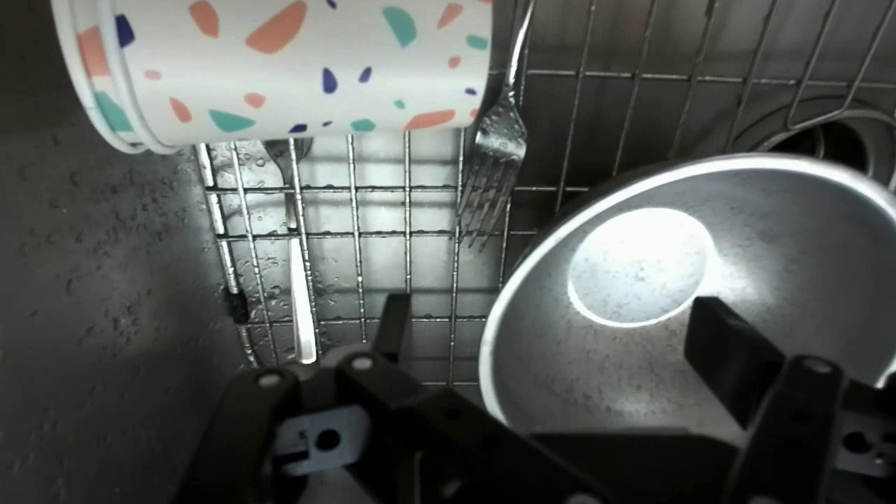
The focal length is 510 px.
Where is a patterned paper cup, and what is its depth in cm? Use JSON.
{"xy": [300, 67], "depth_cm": 15.4}
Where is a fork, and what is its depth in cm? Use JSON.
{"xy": [500, 137], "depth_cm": 25.2}
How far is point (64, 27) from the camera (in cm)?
13.2
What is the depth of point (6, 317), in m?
0.16
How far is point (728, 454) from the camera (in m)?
0.09
